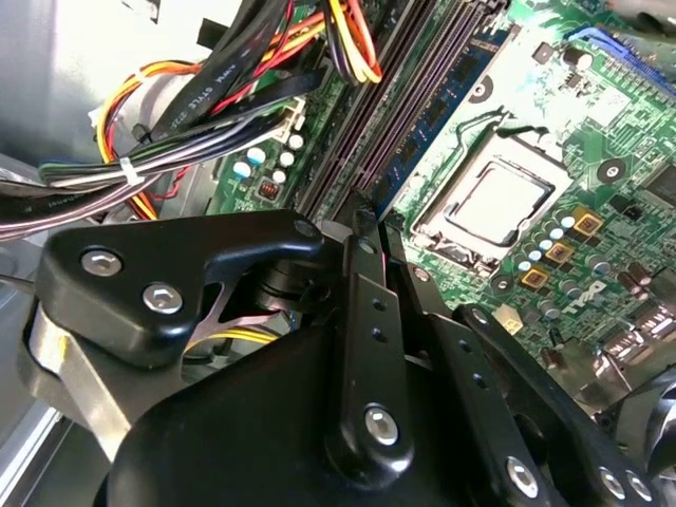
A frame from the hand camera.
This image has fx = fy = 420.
Input: How far is the surface at 19,23 away from the surface at 168,144?
Options: 0.234 m | 0.119 m
Output: 0.119 m
Input: Calculate the distance from the surface at 82,175 to the surface at 255,218.
Options: 0.113 m | 0.235 m | 0.026 m | 0.054 m
Output: 0.054 m
Input: From the camera, how far is the surface at 137,319?
Options: 0.036 m | 0.065 m | 0.119 m
Output: 0.065 m
Input: How far from the camera would you say the surface at 596,266 is?
Options: 0.206 m | 0.111 m
Output: 0.206 m
Input: Need to know if the surface at 168,144 is further from the camera than the surface at 636,77.
Options: No | Yes
Output: No
